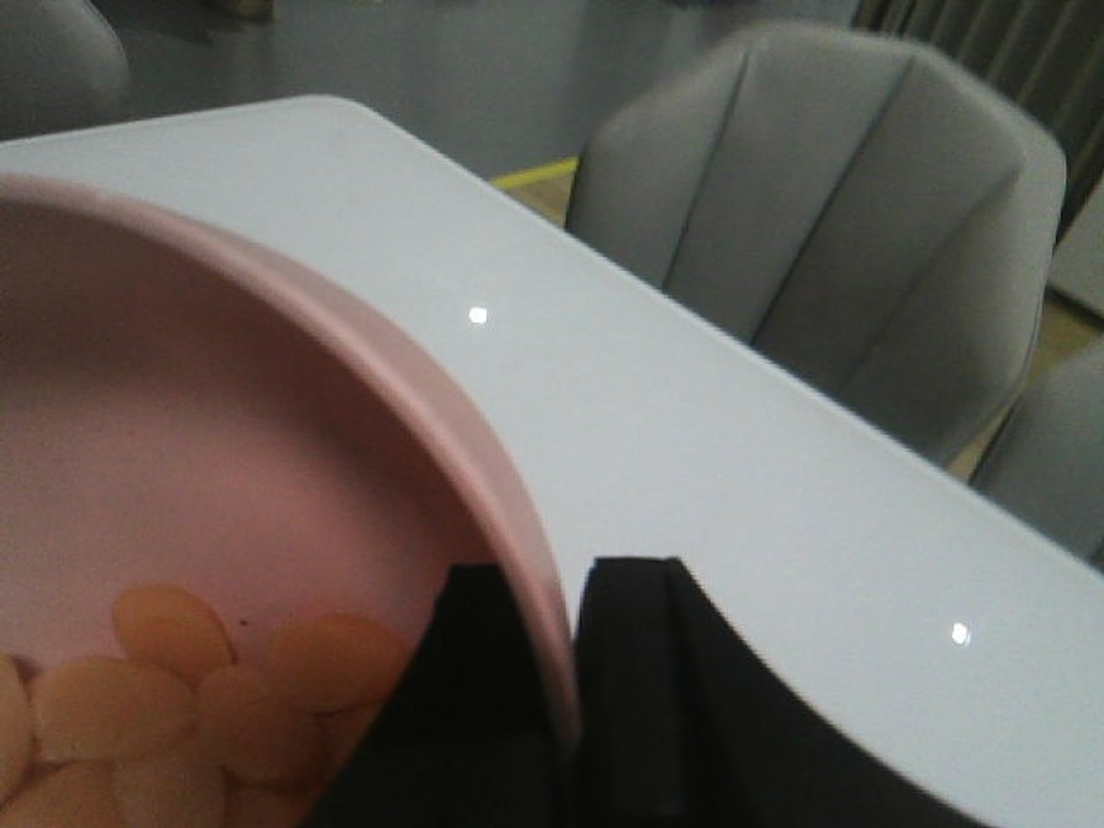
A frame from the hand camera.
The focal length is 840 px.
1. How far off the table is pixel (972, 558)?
0.0 centimeters
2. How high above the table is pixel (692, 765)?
28.4 centimeters
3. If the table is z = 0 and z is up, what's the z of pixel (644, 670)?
28.0 centimeters
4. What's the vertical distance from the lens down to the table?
35.4 centimeters
